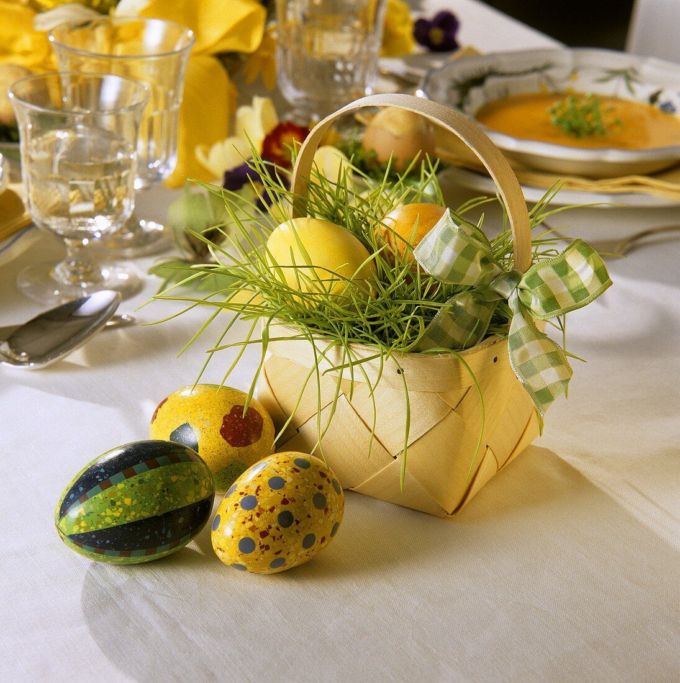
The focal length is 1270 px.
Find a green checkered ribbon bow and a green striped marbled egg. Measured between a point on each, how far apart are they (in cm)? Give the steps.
Green checkered ribbon bow: at (520, 295), depth ≈ 45.7 cm
Green striped marbled egg: at (136, 503), depth ≈ 44.1 cm
Difference in the image plane ≈ 15.4 cm
Depth difference = 45.7 - 44.1 = 1.6 cm
Total distance = √(difference in the image plane² + depth difference²) = √(15.4² + 1.6²) = 15.5 cm
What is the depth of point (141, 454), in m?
0.451
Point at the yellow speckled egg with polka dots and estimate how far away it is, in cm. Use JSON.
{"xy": [277, 513], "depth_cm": 44.1}
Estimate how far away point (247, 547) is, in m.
0.442
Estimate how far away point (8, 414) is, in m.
0.543
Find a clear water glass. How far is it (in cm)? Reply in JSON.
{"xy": [164, 86], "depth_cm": 71.4}
